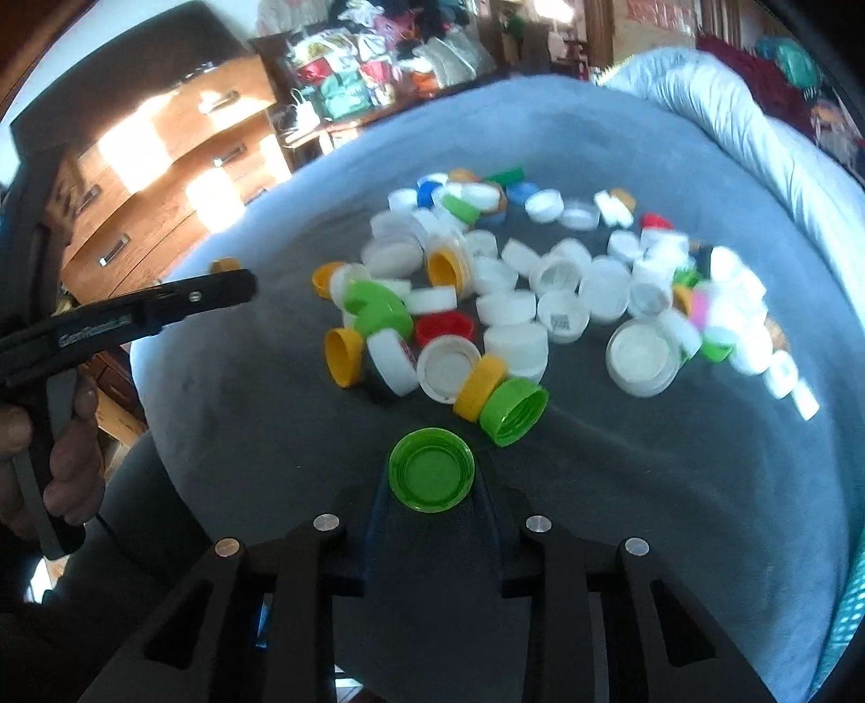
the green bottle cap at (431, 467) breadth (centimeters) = 3
